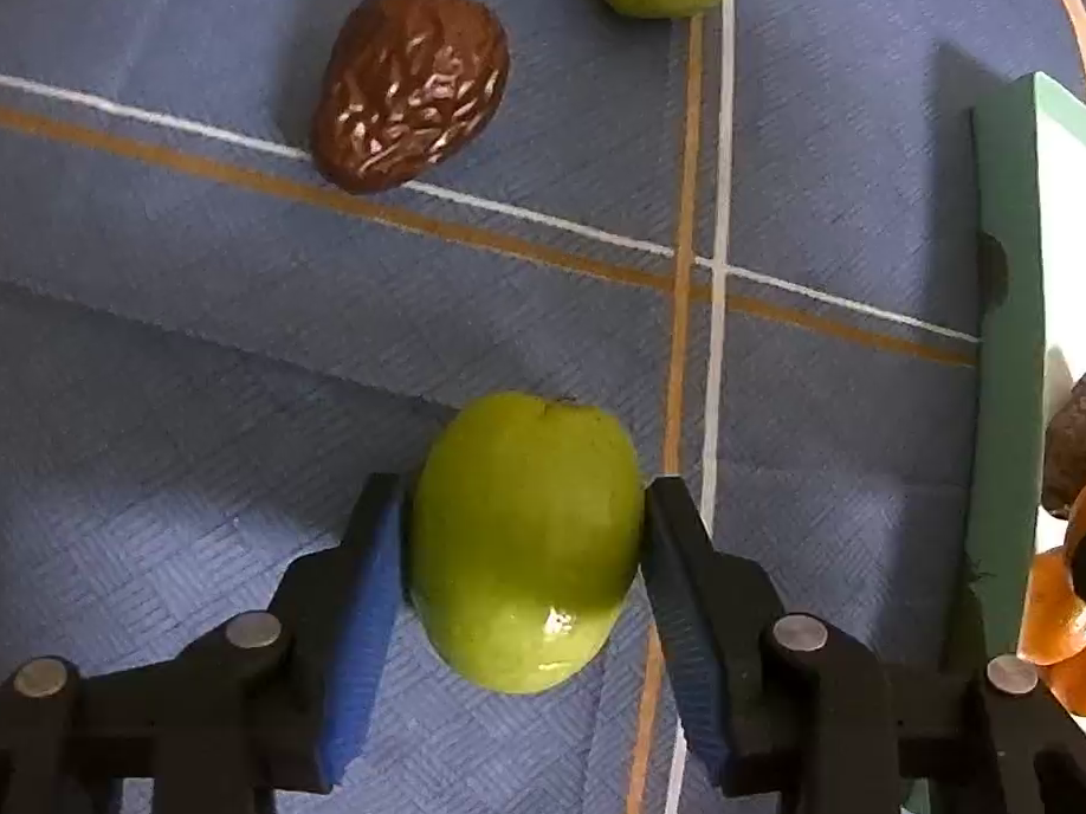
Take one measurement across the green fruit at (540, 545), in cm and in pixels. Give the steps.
Real size ≈ 3.6 cm
Edges: (409, 530), (637, 557)
Size in the image = √((637 - 409)² + (557 - 530)²) = 230 px
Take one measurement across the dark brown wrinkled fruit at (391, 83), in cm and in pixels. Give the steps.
Real size ≈ 3.1 cm
Edges: (333, 54), (482, 129)
Size in the image = √((482 - 333)² + (129 - 54)²) = 167 px
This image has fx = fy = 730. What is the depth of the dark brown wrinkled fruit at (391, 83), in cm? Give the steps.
Distance from the camera = focal length · real size / size in the image = 730 · 3.1 / 167 = 13.6 cm
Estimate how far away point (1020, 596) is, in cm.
13.8
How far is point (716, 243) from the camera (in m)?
0.163
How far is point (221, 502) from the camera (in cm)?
12.0
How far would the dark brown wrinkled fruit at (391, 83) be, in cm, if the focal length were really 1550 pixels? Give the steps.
Distance from the camera = focal length · real size / size in the image = 1550 · 3.1 / 167 = 28.8 cm
